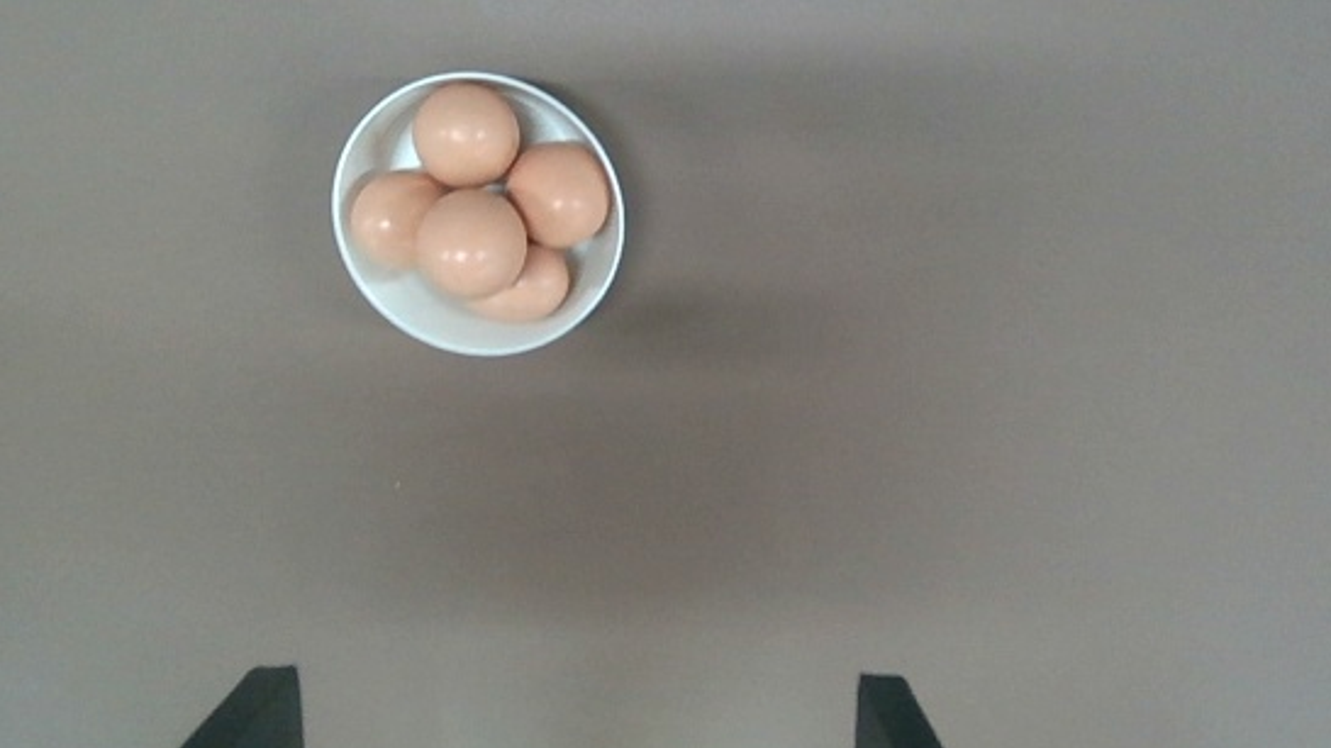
Prompt: Would a computed width ratio of the brown egg at column 461, row 127 over the bowl at column 408, row 300 below one be a mistake?
Response: no

Prompt: Where would you grab the bowl at column 408, row 300, its left or right side, to pull it out toward the nearest side edge of the image?
Response: left

Prompt: If you stood behind the camera looking the way it points, which hand would be on the side of the brown egg at column 461, row 127: left or right?
Response: left

